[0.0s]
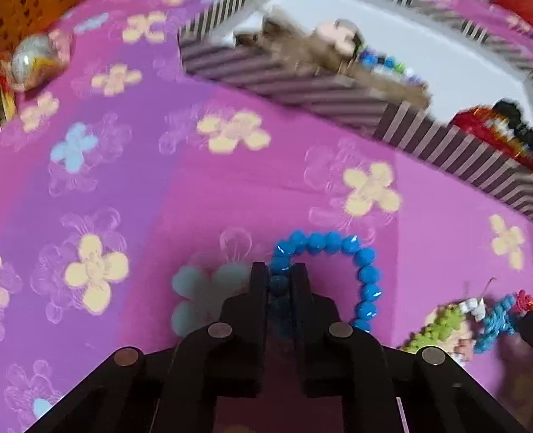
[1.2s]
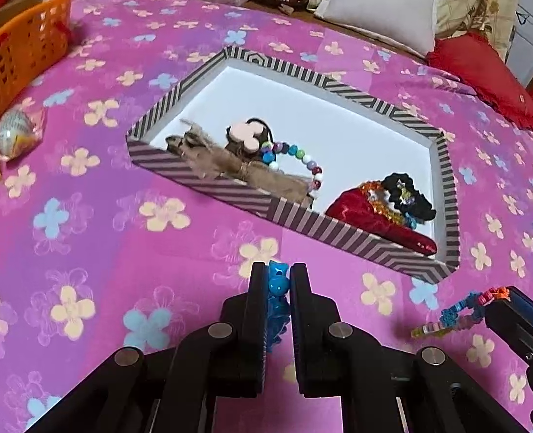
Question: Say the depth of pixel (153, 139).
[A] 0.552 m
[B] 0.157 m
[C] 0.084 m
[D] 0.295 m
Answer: D

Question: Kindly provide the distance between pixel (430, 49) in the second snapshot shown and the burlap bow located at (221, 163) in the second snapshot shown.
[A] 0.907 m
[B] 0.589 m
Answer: A

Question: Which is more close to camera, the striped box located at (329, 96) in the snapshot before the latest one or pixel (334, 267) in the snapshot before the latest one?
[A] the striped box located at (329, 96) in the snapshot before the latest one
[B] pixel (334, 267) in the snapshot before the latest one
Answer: B

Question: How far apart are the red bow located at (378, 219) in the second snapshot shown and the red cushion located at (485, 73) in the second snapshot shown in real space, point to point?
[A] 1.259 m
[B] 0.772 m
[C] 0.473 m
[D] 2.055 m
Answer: B

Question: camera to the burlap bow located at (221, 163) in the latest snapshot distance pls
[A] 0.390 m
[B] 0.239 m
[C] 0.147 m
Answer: B

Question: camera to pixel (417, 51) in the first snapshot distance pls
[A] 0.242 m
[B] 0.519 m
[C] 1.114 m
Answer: A

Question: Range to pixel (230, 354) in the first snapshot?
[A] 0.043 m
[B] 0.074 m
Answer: B

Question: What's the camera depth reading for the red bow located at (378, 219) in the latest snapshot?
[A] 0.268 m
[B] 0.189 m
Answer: A

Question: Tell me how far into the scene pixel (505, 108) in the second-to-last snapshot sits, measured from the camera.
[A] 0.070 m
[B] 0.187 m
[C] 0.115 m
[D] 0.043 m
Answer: B

